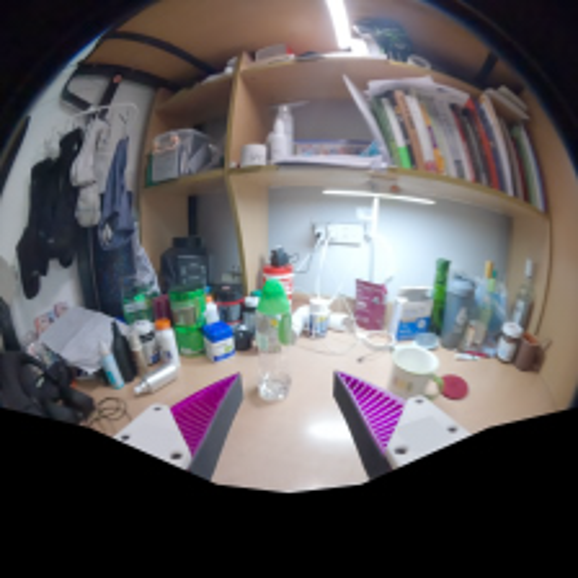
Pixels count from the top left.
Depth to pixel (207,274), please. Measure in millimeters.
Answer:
Around 716 mm.
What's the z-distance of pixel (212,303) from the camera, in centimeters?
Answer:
Its depth is about 61 cm.
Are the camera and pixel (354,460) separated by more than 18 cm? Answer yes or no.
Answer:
Yes.
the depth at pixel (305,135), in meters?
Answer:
About 0.69 m from the camera.
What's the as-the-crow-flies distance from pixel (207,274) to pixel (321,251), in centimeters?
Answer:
Roughly 43 cm in a straight line.
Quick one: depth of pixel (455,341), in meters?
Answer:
Depth: 0.52 m.
